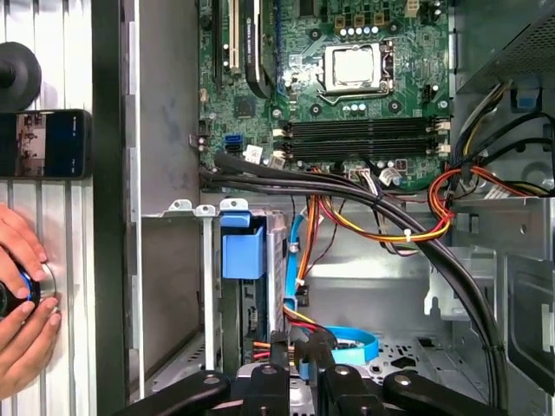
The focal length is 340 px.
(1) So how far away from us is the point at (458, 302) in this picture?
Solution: approximately 28.0 cm
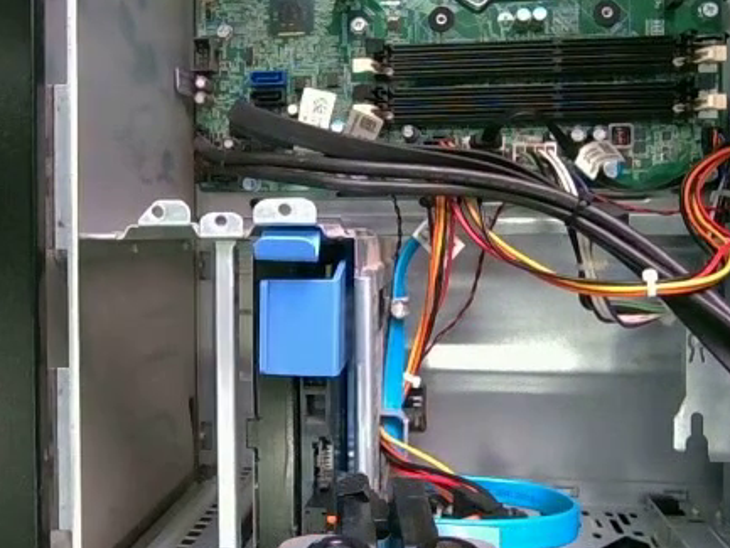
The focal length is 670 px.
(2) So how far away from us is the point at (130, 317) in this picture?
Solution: approximately 26.4 cm
